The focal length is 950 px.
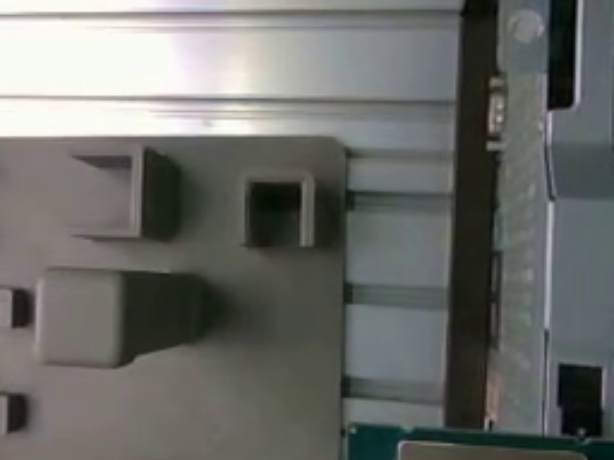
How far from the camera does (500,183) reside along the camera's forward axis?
378 millimetres

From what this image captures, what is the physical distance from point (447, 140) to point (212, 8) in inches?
4.72

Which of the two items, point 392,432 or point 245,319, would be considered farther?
point 245,319

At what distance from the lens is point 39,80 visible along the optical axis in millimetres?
436

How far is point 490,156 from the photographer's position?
39.1 cm

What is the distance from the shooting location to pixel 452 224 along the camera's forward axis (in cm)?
39.6

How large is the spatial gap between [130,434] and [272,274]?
0.095 meters

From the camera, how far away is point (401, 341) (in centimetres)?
40.9

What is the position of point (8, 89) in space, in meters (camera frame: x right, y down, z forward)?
(-0.142, -0.067, 0.437)

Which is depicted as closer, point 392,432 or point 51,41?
point 392,432

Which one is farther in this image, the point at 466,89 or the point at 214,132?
the point at 214,132

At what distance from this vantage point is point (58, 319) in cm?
27.8

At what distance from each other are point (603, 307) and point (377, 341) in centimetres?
17.8

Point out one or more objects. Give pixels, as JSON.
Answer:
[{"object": "plate", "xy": [97, 379]}]

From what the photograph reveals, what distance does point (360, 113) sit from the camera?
0.417 meters

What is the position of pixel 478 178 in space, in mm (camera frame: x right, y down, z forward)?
(67, -21, 391)

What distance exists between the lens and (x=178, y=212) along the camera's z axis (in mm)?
418

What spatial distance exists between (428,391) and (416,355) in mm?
15
